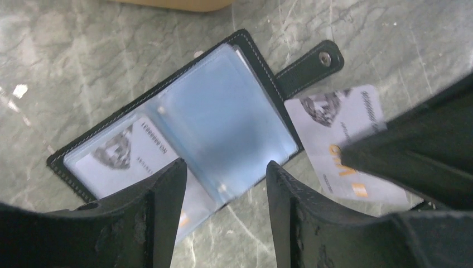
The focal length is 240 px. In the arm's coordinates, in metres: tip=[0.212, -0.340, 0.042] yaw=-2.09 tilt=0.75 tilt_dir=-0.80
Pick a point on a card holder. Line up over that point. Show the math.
Card holder: pixel (209, 118)
Going straight down, the gripper lands at: (218, 153)
Error right in the image ≈ -0.007 m
Error up in the image ≈ 0.026 m
Image right, in the arm's axes = (cos(yaw), sin(yaw)) = (cos(-2.09), sin(-2.09)) = (-0.496, -0.868)
Image up, in the arm's axes = (-sin(yaw), cos(yaw)) = (0.868, -0.496)
Move = error right × image right + error up × image up = -0.007 × (-0.496, -0.868) + 0.026 × (0.868, -0.496) = (0.026, -0.007) m
Target = tip + move = (0.212, -0.340) + (0.026, -0.007) = (0.238, -0.347) m
Length of the move = √(0.026² + (-0.007)²) = 0.027 m
Already lined up (within 0.02 m)? 0.027 ≥ 0.02, so no
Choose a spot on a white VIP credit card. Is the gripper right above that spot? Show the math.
White VIP credit card: pixel (336, 117)
Going straight down, the gripper lands at: (218, 153)
Error right in the image ≈ 0.060 m
Error up in the image ≈ 0.030 m
Image right, in the arm's axes = (cos(yaw), sin(yaw)) = (cos(-2.09), sin(-2.09)) = (-0.496, -0.868)
Image up, in the arm's axes = (-sin(yaw), cos(yaw)) = (0.868, -0.496)
Move = error right × image right + error up × image up = 0.060 × (-0.496, -0.868) + 0.030 × (0.868, -0.496) = (-0.004, -0.067) m
Target = tip + move = (0.212, -0.340) + (-0.004, -0.067) = (0.208, -0.407) m
Length of the move = √((-0.004)² + (-0.067)²) = 0.067 m
Lined up (within 0.02 m)? 0.067 ≥ 0.02, so no
